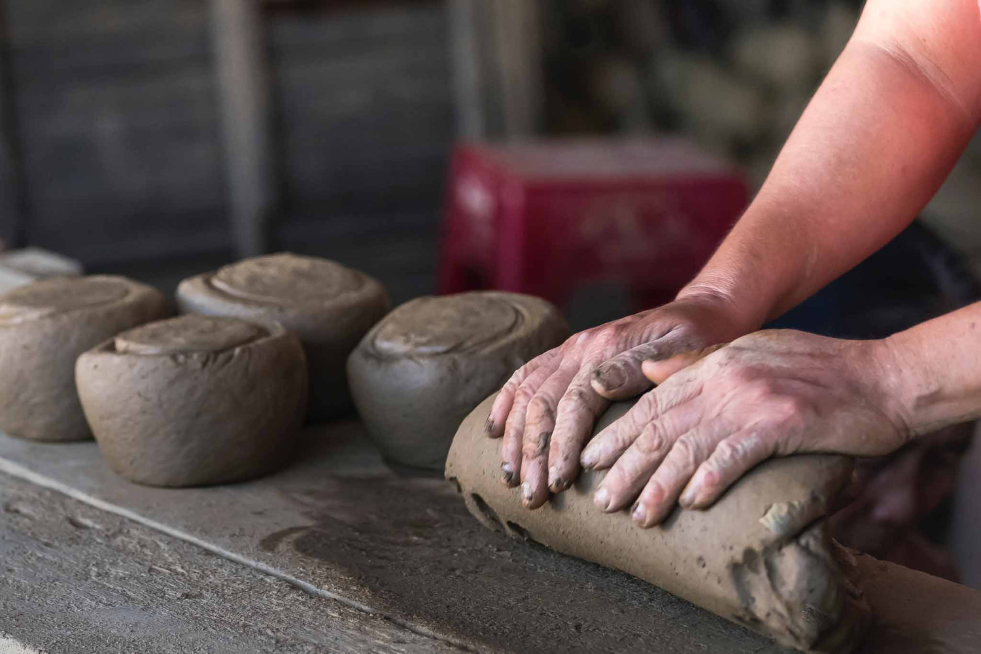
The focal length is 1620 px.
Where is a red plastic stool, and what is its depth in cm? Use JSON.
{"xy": [584, 218], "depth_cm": 185.3}
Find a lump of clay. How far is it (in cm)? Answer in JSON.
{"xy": [195, 399], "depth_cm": 103.8}
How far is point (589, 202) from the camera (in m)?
1.848
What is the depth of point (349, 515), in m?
1.034
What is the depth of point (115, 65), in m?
2.303
